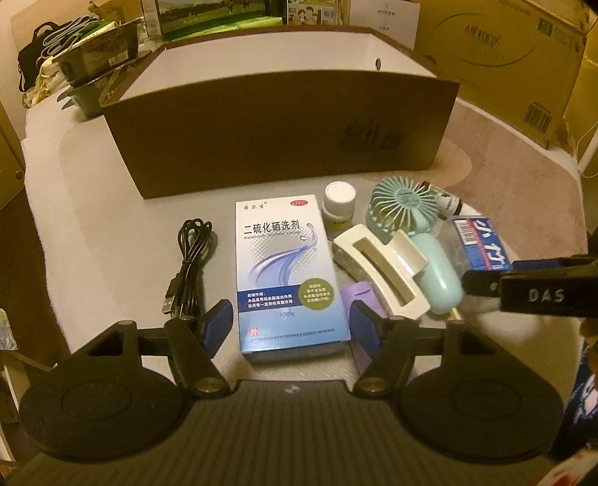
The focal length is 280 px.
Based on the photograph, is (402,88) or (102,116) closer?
(402,88)

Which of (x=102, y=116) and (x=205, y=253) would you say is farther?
(x=102, y=116)

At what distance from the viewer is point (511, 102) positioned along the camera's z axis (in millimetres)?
368

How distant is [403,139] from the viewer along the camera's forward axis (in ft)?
0.856

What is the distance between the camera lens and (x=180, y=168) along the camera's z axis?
24.9 centimetres

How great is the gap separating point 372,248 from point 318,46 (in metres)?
0.356

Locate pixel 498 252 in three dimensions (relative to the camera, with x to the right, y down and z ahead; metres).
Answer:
(0.178, 0.013, 0.193)

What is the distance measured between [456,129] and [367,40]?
20.5 centimetres

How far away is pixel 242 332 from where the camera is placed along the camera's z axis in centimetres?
15.2

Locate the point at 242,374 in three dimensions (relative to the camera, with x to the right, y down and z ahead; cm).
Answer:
(-3.4, 9.4, 17.4)

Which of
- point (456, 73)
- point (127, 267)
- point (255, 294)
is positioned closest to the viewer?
point (255, 294)

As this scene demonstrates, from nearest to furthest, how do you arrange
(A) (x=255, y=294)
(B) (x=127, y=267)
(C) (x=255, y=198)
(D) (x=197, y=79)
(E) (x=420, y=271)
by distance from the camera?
(A) (x=255, y=294)
(E) (x=420, y=271)
(B) (x=127, y=267)
(C) (x=255, y=198)
(D) (x=197, y=79)

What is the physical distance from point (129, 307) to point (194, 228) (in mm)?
90

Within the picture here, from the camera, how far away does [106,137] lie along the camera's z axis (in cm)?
36.9

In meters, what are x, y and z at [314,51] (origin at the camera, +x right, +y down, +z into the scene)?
(0.036, -0.299, 0.378)

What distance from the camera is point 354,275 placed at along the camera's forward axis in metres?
0.206

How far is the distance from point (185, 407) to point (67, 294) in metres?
0.255

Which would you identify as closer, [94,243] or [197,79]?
[94,243]

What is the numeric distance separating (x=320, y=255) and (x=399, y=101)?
0.164 m

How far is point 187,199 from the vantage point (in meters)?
0.273

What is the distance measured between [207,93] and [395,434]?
23.3 centimetres

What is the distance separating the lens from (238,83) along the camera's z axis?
0.631 ft

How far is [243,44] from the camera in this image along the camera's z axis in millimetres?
352
